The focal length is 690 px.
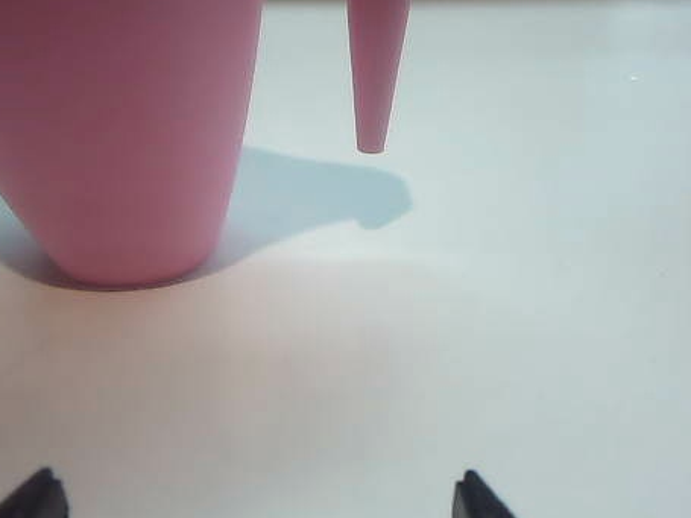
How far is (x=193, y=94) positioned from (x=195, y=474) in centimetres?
13.4

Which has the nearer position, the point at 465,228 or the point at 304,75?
the point at 465,228

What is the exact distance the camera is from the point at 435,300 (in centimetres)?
31.6

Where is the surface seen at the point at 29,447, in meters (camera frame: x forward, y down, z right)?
(0.252, 0.068, -0.115)

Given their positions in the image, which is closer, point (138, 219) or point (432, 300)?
point (138, 219)

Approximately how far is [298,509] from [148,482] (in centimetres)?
5.3

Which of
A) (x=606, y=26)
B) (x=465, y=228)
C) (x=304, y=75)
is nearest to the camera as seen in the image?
(x=465, y=228)

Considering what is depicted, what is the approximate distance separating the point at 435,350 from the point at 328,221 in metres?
0.104

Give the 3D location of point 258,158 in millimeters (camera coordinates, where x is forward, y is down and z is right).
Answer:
(416, -61, -53)

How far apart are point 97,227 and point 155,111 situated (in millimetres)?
67

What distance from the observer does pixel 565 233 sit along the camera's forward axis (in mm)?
357

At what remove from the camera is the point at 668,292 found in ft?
1.058

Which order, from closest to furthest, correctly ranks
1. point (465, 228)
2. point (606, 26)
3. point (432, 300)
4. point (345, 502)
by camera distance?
point (345, 502) < point (432, 300) < point (465, 228) < point (606, 26)

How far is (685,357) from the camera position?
0.952ft

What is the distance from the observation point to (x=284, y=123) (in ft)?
1.478

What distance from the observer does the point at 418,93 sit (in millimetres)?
489

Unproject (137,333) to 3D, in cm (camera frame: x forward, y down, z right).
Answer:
(29.8, 3.2, -9.0)

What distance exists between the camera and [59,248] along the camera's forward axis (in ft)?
0.978

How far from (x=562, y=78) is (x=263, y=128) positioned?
0.745 ft

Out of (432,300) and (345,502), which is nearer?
(345,502)

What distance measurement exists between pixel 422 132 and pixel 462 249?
0.123 meters

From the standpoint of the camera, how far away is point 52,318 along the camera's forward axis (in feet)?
1.001

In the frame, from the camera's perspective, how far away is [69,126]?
0.233 metres
